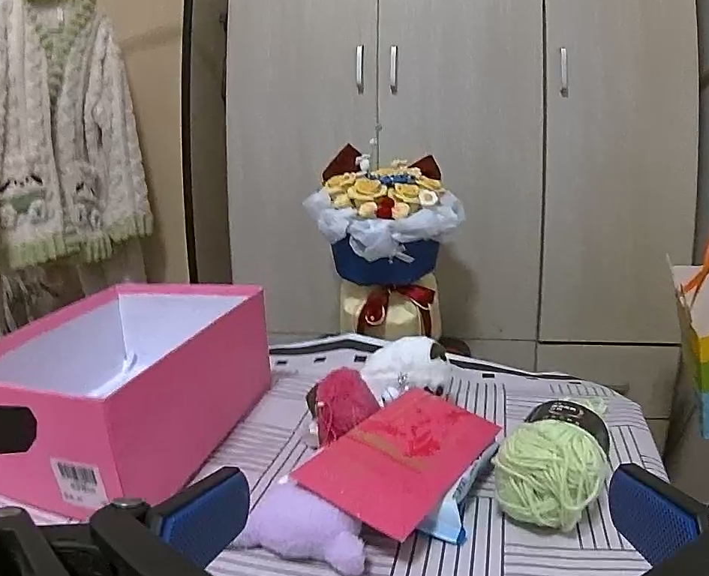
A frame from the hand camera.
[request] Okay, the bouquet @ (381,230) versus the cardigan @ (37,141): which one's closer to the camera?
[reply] the bouquet
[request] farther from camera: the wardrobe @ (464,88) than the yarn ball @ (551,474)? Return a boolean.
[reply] true
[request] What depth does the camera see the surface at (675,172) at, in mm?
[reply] 1049 mm
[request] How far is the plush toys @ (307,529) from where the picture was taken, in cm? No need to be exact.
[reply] 33 cm
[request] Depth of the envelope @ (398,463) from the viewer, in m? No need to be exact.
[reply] 0.39 m
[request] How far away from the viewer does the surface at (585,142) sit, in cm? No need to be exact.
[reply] 108 cm
